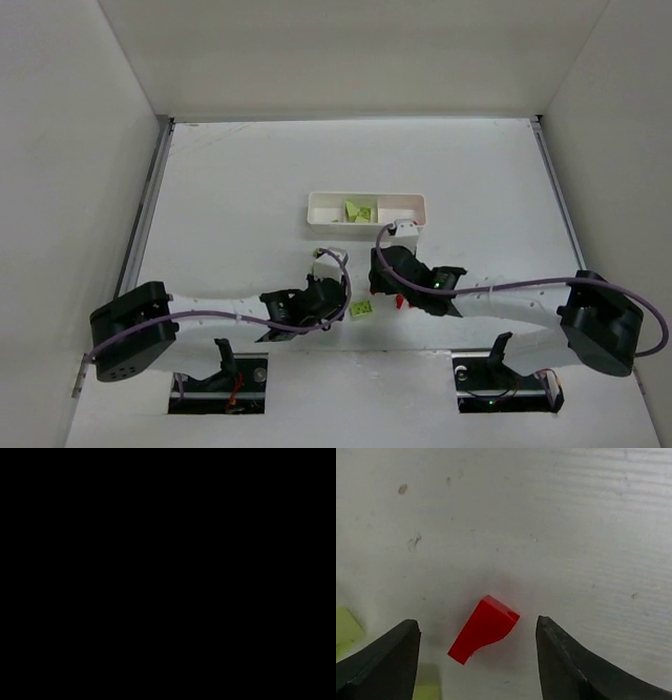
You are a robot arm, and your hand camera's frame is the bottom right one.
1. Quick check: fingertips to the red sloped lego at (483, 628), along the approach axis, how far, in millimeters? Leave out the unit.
11
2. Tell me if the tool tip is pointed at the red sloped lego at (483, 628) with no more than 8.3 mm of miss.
No
